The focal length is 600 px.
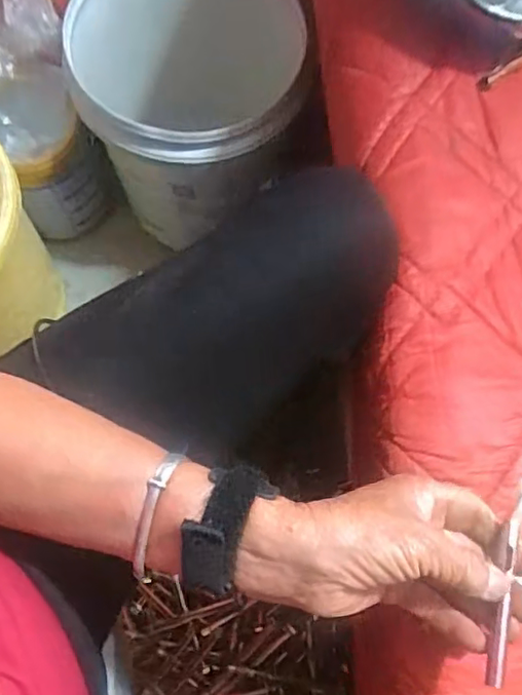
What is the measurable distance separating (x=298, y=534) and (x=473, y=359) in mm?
184

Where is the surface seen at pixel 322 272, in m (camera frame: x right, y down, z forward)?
(0.040, -0.045, 0.395)

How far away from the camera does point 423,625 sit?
33.8 cm

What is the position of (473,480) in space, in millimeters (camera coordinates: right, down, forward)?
(134, 85, 365)

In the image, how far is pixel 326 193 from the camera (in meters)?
0.379

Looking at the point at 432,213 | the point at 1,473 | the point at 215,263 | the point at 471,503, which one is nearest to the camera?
the point at 1,473

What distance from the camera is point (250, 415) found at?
420 millimetres

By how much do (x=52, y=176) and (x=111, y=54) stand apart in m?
0.180

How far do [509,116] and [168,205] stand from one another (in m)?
0.486

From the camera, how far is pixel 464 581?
29.0 centimetres

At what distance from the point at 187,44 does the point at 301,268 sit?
64.4 cm

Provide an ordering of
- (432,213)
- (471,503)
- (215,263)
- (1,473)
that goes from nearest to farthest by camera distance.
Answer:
1. (1,473)
2. (471,503)
3. (215,263)
4. (432,213)

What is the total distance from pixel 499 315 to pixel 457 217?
0.077 metres

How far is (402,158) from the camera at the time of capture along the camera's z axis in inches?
17.55

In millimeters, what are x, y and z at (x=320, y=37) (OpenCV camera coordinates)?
(46, -227, 487)

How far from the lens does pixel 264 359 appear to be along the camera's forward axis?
41.3 cm

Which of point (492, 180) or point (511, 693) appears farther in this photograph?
point (492, 180)

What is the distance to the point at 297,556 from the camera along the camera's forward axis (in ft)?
0.912

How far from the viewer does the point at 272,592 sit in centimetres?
28.7

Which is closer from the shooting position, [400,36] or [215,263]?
[215,263]

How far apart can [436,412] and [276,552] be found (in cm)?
15.7

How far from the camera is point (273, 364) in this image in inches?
16.30

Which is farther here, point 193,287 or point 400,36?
point 400,36
